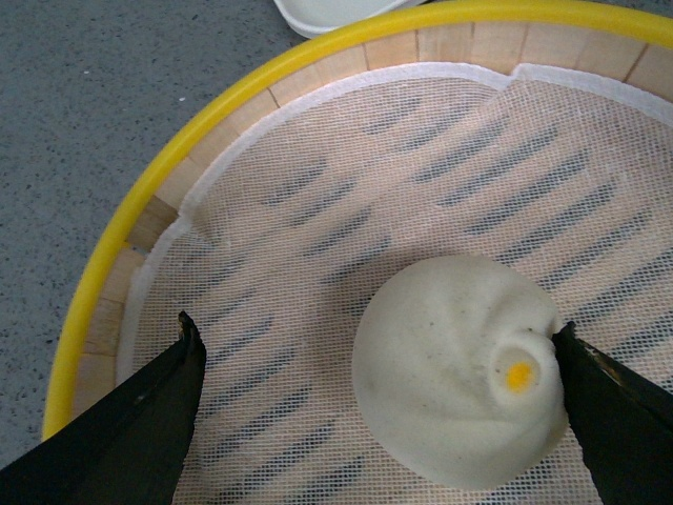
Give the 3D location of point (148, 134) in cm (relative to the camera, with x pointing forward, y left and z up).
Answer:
(22.1, 9.9, 6.6)

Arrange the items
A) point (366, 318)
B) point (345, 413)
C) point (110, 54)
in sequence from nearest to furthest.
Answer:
point (366, 318) → point (345, 413) → point (110, 54)

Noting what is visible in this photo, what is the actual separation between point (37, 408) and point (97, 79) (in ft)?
0.596

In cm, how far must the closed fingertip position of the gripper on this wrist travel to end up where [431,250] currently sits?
5.2

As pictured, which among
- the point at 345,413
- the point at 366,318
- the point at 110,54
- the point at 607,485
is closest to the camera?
the point at 607,485

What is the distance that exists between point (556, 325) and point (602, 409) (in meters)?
0.020

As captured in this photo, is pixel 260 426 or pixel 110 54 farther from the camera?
pixel 110 54

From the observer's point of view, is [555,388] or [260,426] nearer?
[555,388]

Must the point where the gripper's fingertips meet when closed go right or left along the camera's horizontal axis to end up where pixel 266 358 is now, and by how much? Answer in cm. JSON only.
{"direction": "left", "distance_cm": 3.2}

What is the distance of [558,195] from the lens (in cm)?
13.8

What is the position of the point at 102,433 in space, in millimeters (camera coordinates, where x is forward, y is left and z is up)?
(65, 37, -27)

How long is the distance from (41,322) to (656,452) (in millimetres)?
234

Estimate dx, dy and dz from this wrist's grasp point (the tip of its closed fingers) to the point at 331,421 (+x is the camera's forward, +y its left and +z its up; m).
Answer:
(0.028, 0.010, -0.029)

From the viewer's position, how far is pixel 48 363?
0.192m

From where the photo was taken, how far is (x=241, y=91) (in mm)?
134

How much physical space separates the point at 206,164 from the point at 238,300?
4.8 centimetres

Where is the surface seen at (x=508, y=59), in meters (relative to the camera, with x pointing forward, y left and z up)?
(0.135, -0.056, 0.064)

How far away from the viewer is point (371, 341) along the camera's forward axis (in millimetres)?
99

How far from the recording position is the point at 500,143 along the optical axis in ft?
0.484

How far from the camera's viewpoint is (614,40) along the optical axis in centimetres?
11.8

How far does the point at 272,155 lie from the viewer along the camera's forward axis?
15.1 cm

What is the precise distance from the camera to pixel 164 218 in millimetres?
139

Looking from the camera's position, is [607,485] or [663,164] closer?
[607,485]

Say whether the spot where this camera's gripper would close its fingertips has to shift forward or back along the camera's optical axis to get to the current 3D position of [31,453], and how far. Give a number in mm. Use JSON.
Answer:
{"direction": "back", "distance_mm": 40}

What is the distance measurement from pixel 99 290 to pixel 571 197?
0.498 ft

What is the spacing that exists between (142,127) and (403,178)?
0.500ft

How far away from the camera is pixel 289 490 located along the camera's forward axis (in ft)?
0.415
